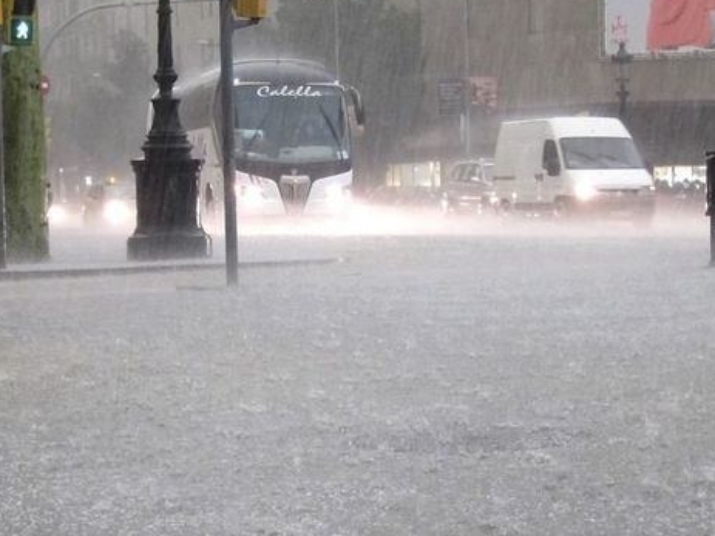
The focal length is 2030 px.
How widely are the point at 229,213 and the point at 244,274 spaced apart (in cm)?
316

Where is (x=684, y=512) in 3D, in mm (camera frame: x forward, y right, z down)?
(6727, 1086, 809)

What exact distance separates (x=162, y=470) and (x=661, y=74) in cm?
7131

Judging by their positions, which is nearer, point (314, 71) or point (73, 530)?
point (73, 530)

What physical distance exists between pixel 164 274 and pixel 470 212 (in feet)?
107

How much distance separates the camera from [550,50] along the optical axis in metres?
79.2

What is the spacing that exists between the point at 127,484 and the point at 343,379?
3.73 meters

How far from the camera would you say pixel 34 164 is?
26882 millimetres

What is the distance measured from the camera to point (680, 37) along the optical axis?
2970 inches

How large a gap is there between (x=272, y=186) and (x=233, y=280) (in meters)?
25.3

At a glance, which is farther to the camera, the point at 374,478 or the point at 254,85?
the point at 254,85

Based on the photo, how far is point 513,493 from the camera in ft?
23.5

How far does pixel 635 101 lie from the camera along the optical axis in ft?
256

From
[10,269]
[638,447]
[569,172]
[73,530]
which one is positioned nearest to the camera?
[73,530]

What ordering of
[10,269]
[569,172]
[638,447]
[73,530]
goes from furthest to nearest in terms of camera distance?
[569,172] > [10,269] > [638,447] > [73,530]

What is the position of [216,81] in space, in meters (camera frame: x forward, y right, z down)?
(46.34, -3.21, -4.27)

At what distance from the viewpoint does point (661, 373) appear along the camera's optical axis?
36.4 feet

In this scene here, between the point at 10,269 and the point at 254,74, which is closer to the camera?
the point at 10,269

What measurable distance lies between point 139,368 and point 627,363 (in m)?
2.84

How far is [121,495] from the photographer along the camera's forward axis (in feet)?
23.7

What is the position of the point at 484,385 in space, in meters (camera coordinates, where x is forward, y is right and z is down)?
(10.66, 0.67, 0.62)

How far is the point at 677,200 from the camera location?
61.0 m

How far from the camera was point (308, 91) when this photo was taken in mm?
45854
